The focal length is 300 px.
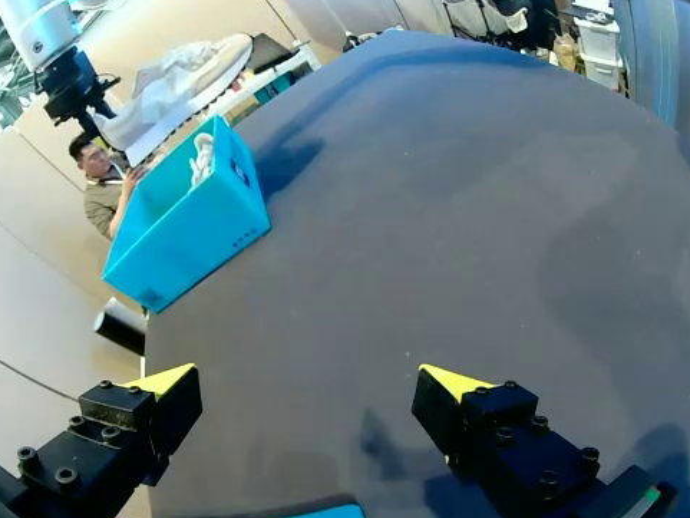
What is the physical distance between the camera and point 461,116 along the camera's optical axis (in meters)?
0.43

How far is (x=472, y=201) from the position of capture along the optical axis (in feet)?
1.11

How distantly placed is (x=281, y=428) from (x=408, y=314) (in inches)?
7.08

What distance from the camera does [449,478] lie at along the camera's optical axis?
193 millimetres

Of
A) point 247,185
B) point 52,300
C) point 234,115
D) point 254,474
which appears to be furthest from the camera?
point 234,115

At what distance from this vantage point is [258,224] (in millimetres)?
472

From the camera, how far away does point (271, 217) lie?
1.662ft

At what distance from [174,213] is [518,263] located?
0.45 m

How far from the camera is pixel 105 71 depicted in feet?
5.04

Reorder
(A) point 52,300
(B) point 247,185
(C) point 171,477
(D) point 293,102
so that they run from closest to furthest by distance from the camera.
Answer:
(C) point 171,477, (B) point 247,185, (D) point 293,102, (A) point 52,300

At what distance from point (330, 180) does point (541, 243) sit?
33.6 cm

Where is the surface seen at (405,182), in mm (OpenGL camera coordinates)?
(85, 104, -406)

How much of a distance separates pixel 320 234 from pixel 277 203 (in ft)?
0.48

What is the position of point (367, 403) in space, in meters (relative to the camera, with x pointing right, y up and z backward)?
(0.025, -0.137, -0.266)

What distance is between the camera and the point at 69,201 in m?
1.57

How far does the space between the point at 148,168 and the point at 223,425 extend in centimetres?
162.0

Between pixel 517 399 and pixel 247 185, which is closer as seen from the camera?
pixel 517 399

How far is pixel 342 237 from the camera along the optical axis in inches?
15.88

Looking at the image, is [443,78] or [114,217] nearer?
[443,78]

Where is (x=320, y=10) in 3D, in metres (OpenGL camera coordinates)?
(-0.108, 1.703, -1.567)

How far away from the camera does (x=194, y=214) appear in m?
0.41

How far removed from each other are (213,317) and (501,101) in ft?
1.93

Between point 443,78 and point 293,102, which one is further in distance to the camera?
point 293,102
